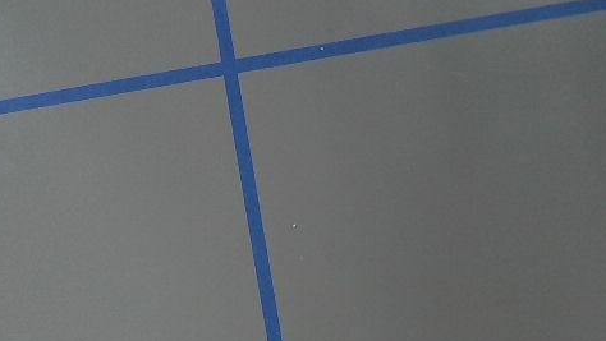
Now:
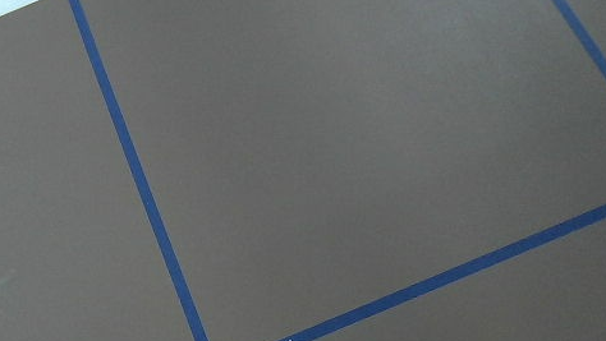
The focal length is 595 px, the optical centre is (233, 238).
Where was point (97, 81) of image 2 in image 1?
out of view
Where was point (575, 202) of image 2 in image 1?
out of view
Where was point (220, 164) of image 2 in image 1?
out of view
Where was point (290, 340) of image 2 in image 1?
[322, 48]
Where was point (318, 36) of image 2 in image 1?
out of view
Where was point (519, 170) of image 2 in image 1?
out of view
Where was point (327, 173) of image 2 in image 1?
out of view
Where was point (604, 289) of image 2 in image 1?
out of view
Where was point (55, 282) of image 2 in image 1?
out of view
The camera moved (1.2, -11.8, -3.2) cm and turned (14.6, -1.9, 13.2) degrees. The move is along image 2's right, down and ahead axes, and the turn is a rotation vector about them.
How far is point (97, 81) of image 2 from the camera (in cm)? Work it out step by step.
Same point in image 1: out of view, so can't triangulate
Depth by eye ≈ 54.7 cm
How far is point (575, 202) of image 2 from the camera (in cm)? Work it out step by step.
Same point in image 1: out of view, so can't triangulate
Depth by eye ≈ 47.3 cm
